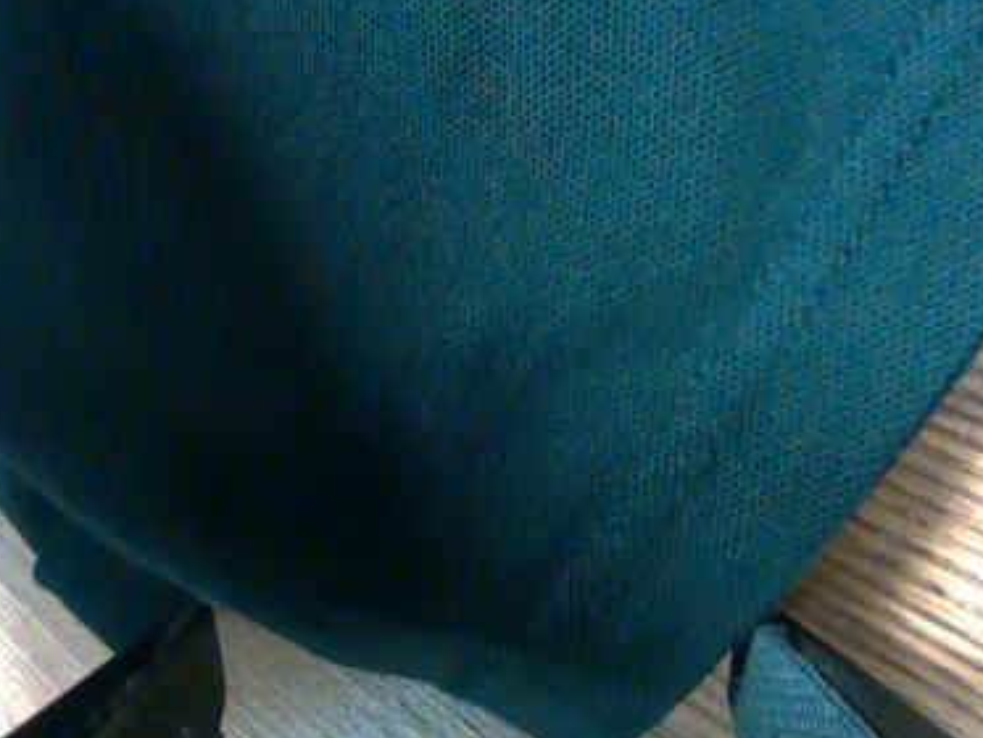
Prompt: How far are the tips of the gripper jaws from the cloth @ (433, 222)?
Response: It measures 2.1 inches.

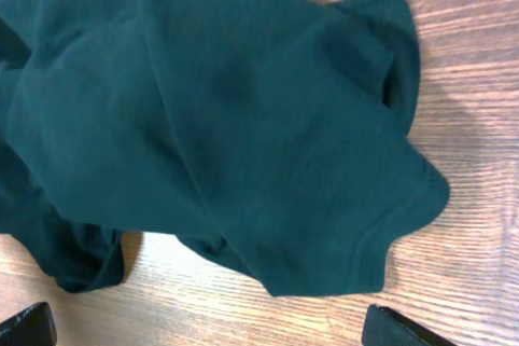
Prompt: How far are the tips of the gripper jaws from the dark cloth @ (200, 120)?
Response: It measures 4.3 inches.

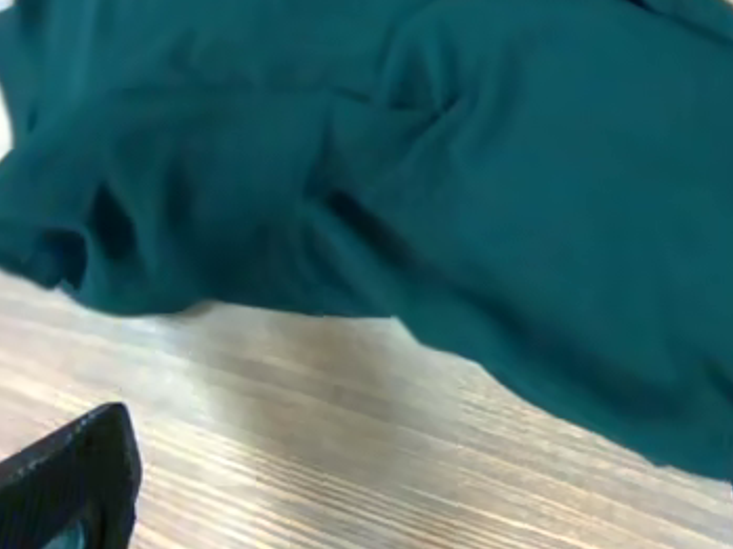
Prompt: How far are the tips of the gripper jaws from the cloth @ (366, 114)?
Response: It measures 12.0 inches.

